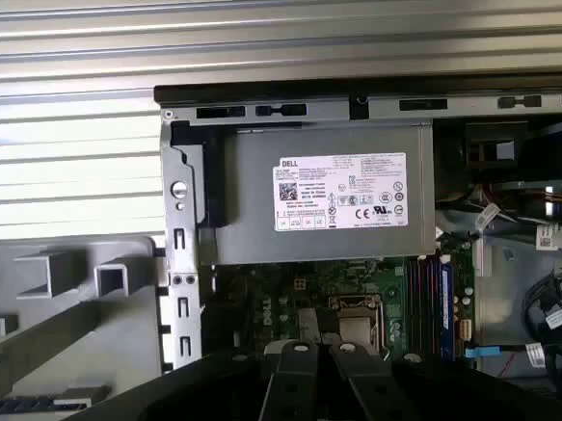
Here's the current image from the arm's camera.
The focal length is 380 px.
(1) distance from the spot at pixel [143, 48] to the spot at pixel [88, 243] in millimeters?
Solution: 198
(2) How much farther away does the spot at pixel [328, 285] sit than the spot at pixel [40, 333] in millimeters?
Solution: 70
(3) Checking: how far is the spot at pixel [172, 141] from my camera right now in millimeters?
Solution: 209
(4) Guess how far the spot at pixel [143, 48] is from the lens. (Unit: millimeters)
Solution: 372
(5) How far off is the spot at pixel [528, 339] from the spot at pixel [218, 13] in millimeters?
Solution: 450
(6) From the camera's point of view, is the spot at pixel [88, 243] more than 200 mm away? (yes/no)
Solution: yes
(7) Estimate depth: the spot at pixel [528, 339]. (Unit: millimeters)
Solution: 379
